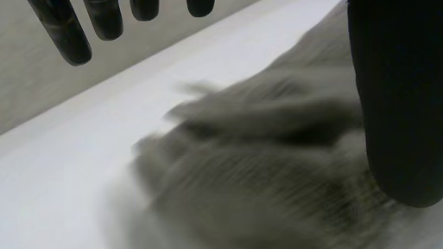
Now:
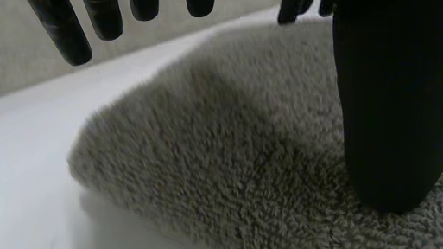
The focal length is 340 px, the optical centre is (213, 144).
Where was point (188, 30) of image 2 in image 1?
[188, 34]
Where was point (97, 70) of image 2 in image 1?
[103, 88]
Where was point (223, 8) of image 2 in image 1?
[219, 6]
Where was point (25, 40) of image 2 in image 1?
[28, 68]
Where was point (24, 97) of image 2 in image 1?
[36, 125]
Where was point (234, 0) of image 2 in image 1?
out of view
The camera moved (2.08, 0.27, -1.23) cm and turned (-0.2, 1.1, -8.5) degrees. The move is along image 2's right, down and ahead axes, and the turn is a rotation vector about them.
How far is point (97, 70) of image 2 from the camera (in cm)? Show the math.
In image 1: (103, 88)
Lens distortion: small
With the camera's turn undone = (103, 88) rotated by (0.2, -1.1, 8.5) degrees = (105, 70)
Disparity in x = 105 - 97 = 8 px, too small to triangulate
Depth by eye ≈ 61.7 cm
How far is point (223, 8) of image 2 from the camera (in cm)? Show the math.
In image 1: (219, 6)
Lens distortion: small
With the camera's turn undone = (219, 6) rotated by (0.2, -1.1, 8.5) degrees = (233, 7)
Disparity in x = 233 - 223 = 10 px
Pixels from centre = 233 - 213 = 20 px
Depth = (focal length * move right - pixels from centre * move ahead) / disparity = (340 * 2.08 - 20 * (-1.23)) / 10 = (707.2 - (-24.6)) / 10 = 731.8 / 10 = 73.2 cm
